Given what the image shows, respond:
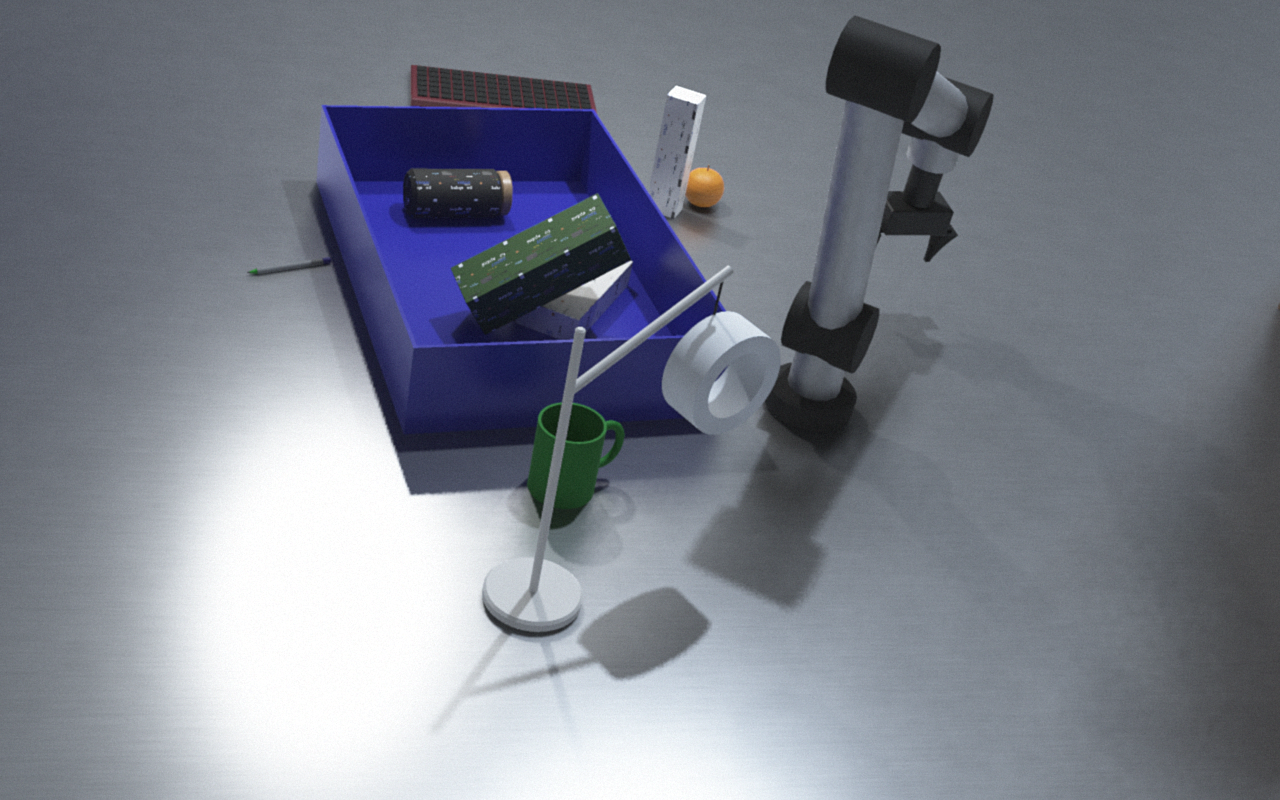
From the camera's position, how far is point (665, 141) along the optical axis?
233.7 centimetres

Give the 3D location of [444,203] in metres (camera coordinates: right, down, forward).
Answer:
(-0.271, -0.272, 2.229)

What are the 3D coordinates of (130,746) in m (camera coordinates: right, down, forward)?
(-0.447, 0.304, 1.415)

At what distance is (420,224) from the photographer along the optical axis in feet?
7.37

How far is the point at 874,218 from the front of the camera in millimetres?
1807

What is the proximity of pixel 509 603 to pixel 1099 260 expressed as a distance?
4.303 feet

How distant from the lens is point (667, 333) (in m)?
2.12

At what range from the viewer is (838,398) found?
200.8 centimetres

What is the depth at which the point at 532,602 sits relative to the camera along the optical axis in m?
1.64

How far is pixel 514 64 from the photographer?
9.035ft

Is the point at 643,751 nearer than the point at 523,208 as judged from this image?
Yes

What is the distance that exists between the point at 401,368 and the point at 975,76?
1646 millimetres

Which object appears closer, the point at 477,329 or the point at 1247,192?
the point at 477,329

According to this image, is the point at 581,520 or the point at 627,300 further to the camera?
the point at 627,300

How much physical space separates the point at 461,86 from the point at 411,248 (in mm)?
514

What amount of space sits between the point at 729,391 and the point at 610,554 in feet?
0.76

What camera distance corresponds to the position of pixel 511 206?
227.3 cm
